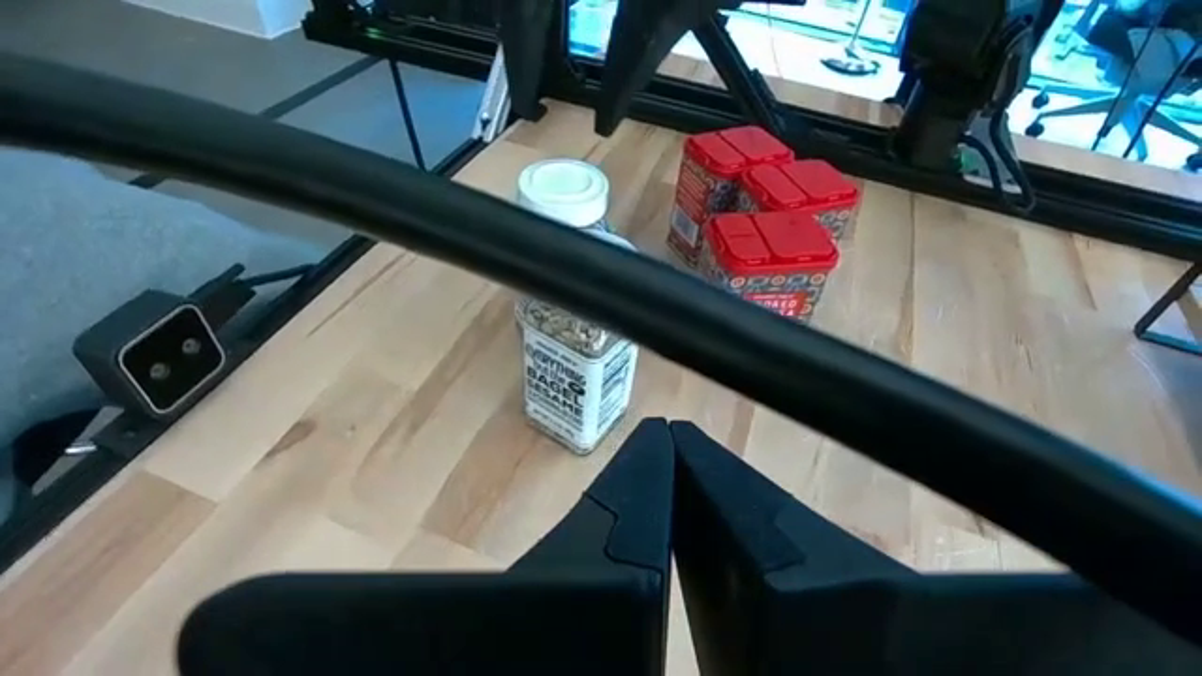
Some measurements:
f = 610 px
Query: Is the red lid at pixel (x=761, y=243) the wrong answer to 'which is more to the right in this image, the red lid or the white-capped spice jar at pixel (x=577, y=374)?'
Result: no
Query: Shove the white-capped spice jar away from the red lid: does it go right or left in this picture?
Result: left
